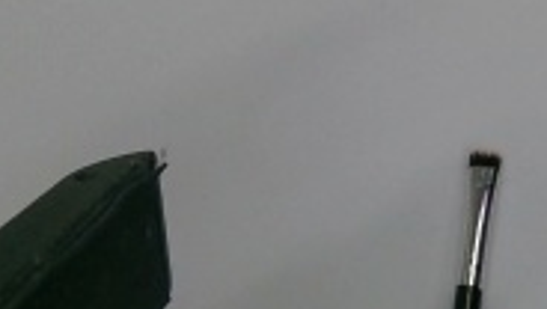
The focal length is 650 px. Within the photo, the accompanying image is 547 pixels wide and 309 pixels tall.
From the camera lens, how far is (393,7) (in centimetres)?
24.2

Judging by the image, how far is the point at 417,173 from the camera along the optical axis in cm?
20.3

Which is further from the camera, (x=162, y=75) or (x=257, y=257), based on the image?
(x=162, y=75)

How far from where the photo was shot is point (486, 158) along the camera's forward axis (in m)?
0.201

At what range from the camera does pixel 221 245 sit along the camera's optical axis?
0.659ft

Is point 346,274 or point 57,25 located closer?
point 346,274

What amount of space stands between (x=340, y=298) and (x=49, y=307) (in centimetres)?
12.5

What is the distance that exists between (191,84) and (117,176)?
14.8cm

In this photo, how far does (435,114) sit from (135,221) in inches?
5.76

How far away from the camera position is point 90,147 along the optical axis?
22.7cm

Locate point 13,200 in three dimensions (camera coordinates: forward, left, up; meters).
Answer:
(0.220, 0.081, -0.014)

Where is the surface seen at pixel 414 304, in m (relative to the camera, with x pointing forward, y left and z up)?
(0.182, -0.041, -0.043)

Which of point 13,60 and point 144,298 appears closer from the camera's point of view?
point 144,298

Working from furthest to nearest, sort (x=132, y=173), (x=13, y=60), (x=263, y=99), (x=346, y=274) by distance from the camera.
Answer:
1. (x=13, y=60)
2. (x=263, y=99)
3. (x=346, y=274)
4. (x=132, y=173)

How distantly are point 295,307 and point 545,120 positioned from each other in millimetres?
103

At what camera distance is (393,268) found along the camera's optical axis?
18.8 centimetres

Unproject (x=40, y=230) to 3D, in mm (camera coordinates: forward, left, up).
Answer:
(78, 26, -8)

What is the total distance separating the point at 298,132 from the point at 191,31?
63 mm

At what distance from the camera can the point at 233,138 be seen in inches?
8.68

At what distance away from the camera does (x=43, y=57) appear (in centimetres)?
25.1

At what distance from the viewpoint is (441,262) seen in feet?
0.612

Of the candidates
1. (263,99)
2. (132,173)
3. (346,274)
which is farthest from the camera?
(263,99)

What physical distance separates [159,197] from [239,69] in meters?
0.144
